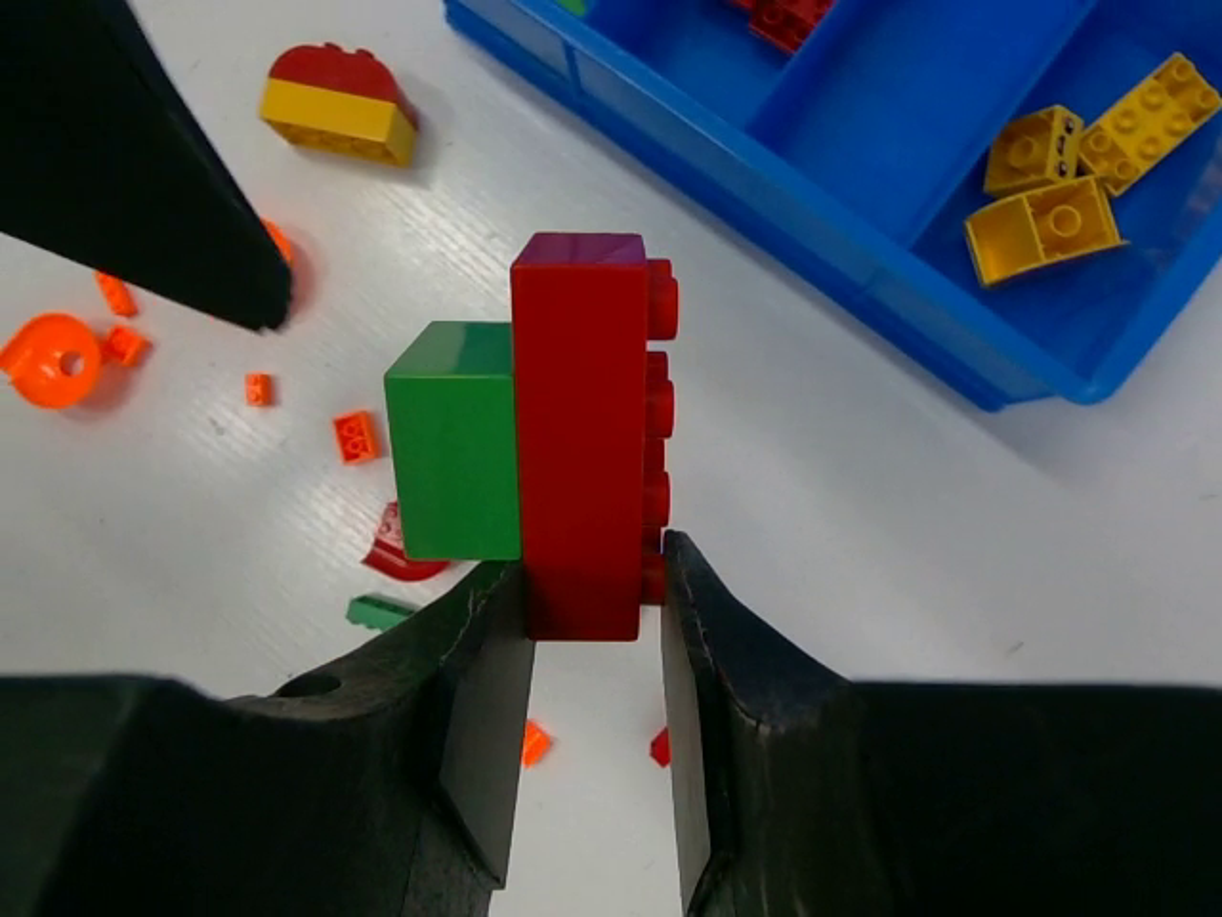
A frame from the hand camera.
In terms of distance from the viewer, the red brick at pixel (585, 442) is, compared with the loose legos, closer.
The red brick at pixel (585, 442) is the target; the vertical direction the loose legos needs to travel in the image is down.
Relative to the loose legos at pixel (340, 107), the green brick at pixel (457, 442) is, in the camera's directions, 11 cm to the right, 16 cm down and 23 cm back.
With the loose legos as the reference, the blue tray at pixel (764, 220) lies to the right in the picture.
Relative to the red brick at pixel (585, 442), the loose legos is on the left in the image.
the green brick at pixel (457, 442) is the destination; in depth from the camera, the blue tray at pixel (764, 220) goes closer
